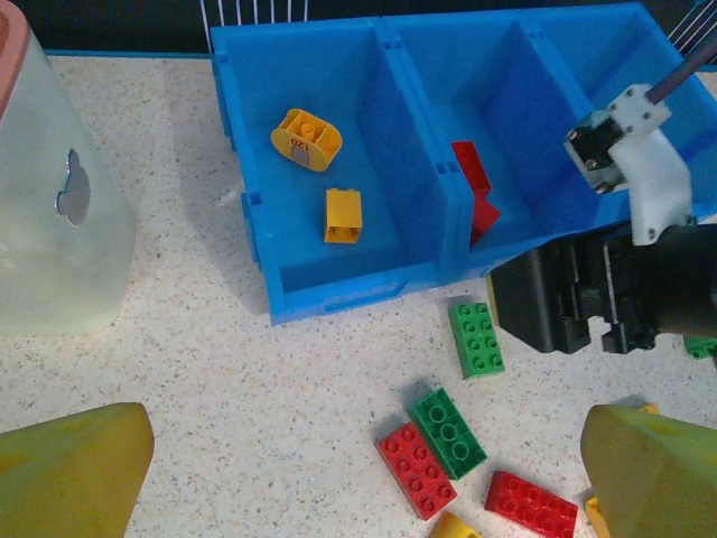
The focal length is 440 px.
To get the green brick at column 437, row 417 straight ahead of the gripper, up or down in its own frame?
Down.
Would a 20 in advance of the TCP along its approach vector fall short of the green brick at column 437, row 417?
No.
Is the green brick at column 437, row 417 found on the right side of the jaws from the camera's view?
Yes.
